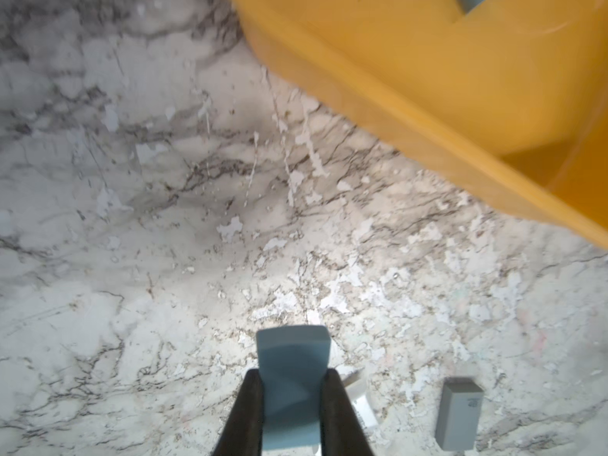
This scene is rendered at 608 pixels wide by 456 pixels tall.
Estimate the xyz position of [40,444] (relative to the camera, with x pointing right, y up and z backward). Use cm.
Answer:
(-17.2, -13.2, -15.4)

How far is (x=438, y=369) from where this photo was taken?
193mm

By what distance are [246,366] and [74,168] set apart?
0.493 ft

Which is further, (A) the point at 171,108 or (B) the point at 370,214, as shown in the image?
(B) the point at 370,214

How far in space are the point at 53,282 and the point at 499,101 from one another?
282 millimetres

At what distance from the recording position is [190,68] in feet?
0.45

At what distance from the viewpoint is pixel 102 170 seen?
0.14m

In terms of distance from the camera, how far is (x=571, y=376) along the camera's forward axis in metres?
0.21

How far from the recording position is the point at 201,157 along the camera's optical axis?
0.477ft

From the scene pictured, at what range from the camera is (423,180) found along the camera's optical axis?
169mm

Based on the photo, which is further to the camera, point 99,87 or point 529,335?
point 529,335

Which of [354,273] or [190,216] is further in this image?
[354,273]

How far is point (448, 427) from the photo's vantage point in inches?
7.46

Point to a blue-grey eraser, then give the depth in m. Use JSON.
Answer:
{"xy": [290, 349], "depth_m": 0.084}

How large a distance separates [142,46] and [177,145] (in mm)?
49

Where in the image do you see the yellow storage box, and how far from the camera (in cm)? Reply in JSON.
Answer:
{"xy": [433, 97], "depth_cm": 15.8}

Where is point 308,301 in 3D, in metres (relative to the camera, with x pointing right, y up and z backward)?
(0.002, -0.045, -0.169)

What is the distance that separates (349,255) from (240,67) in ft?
0.40

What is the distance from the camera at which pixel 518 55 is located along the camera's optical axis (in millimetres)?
163
